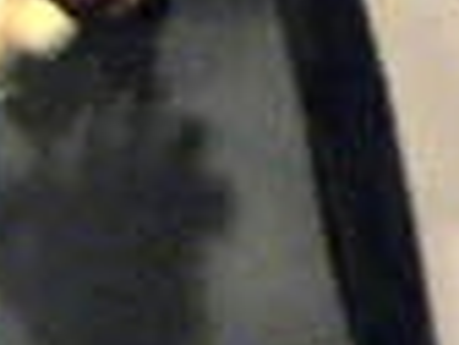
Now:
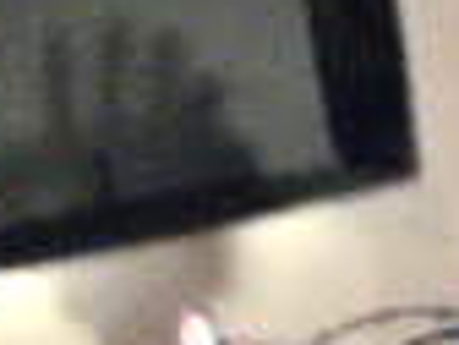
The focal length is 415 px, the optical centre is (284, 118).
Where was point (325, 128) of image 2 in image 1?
[338, 305]
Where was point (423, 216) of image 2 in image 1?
out of view
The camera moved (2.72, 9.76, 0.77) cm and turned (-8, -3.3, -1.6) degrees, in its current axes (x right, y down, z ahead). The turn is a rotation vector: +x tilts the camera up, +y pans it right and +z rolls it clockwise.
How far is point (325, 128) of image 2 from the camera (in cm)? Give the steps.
In image 1: (338, 305)
Lens distortion: too large to triangulate
Depth ≈ 29.9 cm
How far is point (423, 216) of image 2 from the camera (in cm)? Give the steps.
In image 1: out of view, so can't triangulate
Depth ≈ 31.9 cm
